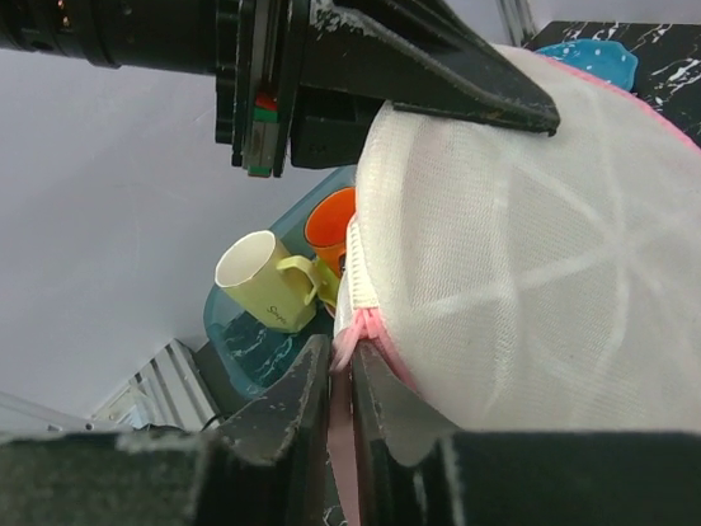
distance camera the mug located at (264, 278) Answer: Around 52.8 cm
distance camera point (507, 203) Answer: Around 14.2 cm
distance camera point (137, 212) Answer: Around 62.7 cm
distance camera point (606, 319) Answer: Around 15.0 cm
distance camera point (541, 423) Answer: Around 14.3 cm
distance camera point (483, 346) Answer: Around 13.7 cm
